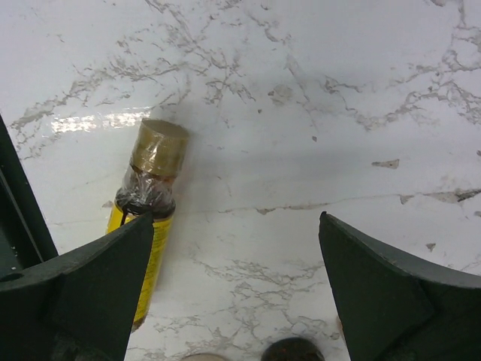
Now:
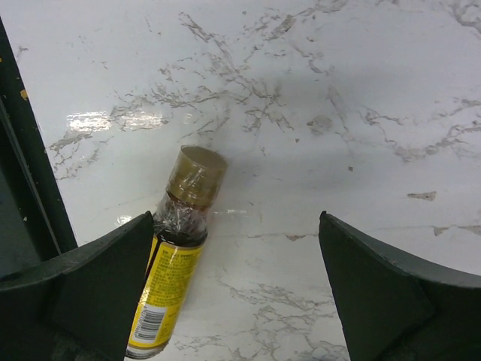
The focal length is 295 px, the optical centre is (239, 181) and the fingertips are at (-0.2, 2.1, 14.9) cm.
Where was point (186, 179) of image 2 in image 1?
[148, 149]
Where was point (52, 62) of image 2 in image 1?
[4, 35]
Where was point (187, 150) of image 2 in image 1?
[149, 123]
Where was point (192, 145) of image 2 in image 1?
[155, 119]
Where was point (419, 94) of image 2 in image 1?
[375, 60]
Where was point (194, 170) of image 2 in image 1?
[155, 140]
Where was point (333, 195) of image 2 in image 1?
[300, 167]
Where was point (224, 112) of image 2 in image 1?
[185, 84]
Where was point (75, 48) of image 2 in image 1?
[28, 21]
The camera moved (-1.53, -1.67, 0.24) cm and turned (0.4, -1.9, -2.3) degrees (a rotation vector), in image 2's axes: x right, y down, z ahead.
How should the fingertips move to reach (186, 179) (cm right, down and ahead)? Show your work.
In image 1: (148, 149)
Lens distortion: small
Without the rotation = (148, 149) rotated by (-0.4, 1.9, 2.3) degrees = (160, 148)
Disparity in y = 148 - 179 = -31 px
Pixels from centre = 148 - 181 = -33 px
Depth = (focal length * move down - pixels from centre * move ahead) / disparity = (295 * (-1.67) - (-33) * 0.24) / (-31) = (-492.65 - (-7.92)) / (-31) = -484.73 / (-31) = 15.6 cm
Right of the camera = (x - centre x) * depth / focal length = (186 - 239) * 15.6 / 295 = -2.8 cm
Down from the camera = (y - centre y) * depth / focal length = (179 - 181) * 15.6 / 295 = -0.1 cm
Offset = (right, down, depth) - fingertips = (-2.8, -0.1, 15.6) - (-0.2, 2.1, 14.9) = (-2.6, -2.2, 0.7) cm
Would closing now pinch that exact spot? no
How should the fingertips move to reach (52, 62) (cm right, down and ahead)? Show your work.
In image 1: (4, 35)
Lens distortion: small
Without the rotation = (4, 35) rotated by (-0.4, 1.9, 2.3) degrees = (26, 32)
Disparity in y = 32 - 62 = -30 px
Pixels from centre = 32 - 181 = -149 px
Depth = (focal length * move down - pixels from centre * move ahead) / disparity = (295 * (-1.67) - (-149) * 0.24) / (-30) = (-492.65 - (-35.76)) / (-30) = -456.89 / (-30) = 15.2 cm
Right of the camera = (x - centre x) * depth / focal length = (52 - 239) * 15.2 / 295 = -9.6 cm
Down from the camera = (y - centre y) * depth / focal length = (62 - 181) * 15.2 / 295 = -6.1 cm
Offset = (right, down, depth) - fingertips = (-9.6, -6.1, 15.2) - (-0.2, 2.1, 14.9) = (-9.4, -8.2, 0.3) cm
Would closing now pinch that exact spot? no
